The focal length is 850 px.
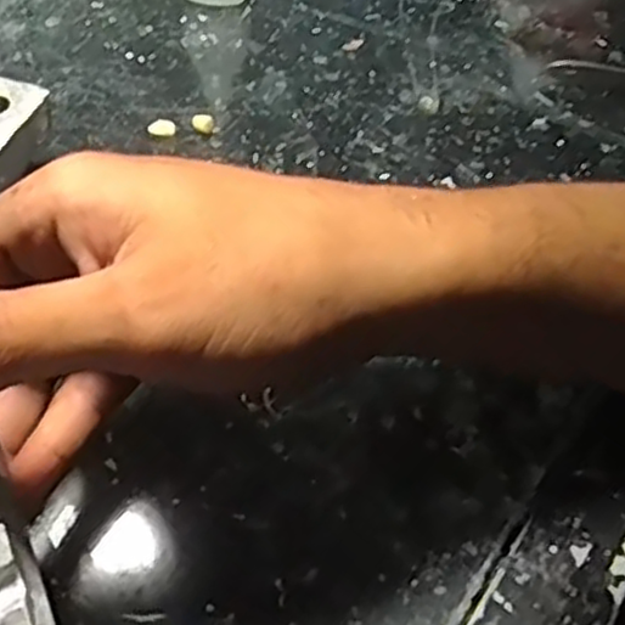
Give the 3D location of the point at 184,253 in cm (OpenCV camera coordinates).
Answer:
(-2.9, -1.4, 19.2)

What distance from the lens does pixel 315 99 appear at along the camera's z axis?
1.224 ft

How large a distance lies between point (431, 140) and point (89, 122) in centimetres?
14.8

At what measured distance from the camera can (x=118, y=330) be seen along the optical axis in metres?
0.185

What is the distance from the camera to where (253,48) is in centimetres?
39.1

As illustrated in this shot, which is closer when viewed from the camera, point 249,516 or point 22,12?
point 249,516

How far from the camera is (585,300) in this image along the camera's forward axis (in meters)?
0.228

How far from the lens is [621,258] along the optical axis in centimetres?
22.6

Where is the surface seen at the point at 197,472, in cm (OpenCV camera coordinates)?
(-3.5, 4.7, 27.1)

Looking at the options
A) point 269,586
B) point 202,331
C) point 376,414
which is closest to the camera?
point 202,331

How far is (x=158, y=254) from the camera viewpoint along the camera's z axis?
19.1cm

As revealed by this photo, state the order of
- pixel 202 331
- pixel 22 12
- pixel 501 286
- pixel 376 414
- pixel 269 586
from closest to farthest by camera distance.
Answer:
pixel 202 331 → pixel 501 286 → pixel 269 586 → pixel 376 414 → pixel 22 12

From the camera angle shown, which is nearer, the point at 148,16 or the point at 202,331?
the point at 202,331

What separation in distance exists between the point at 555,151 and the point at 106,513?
9.02 inches

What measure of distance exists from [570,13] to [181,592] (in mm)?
325

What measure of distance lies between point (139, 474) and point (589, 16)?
0.311 m

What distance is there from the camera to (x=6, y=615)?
19.2 centimetres

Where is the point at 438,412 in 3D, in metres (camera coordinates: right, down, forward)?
(0.041, 0.031, 0.288)

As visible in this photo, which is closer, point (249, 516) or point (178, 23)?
point (249, 516)

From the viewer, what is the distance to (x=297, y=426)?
0.283 metres

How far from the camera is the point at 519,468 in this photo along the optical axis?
28.0cm

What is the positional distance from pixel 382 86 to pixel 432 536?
0.664ft

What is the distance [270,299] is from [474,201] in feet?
0.212
